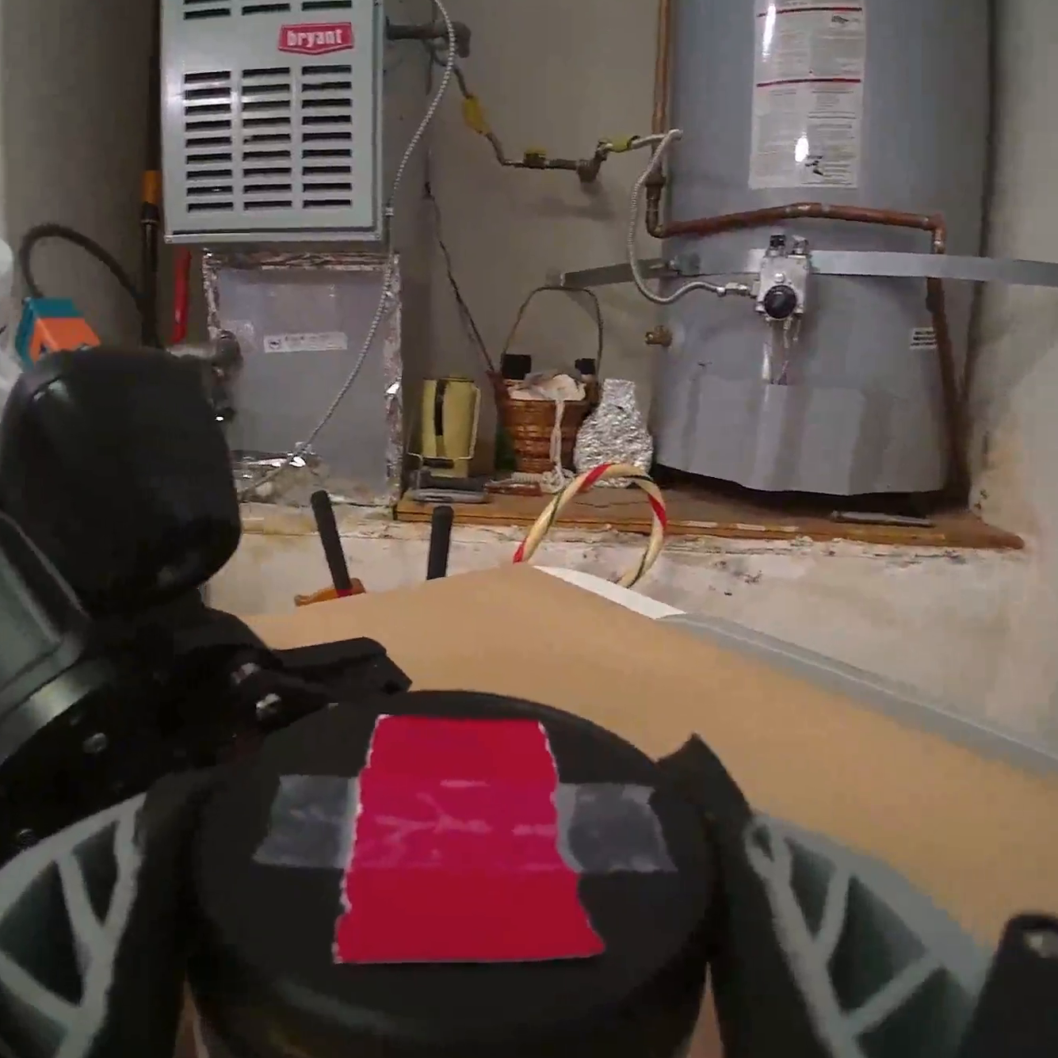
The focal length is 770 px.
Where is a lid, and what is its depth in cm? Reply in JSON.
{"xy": [448, 1015], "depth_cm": 7.3}
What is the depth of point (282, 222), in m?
1.19
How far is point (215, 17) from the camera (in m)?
1.09
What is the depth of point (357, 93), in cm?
111.2
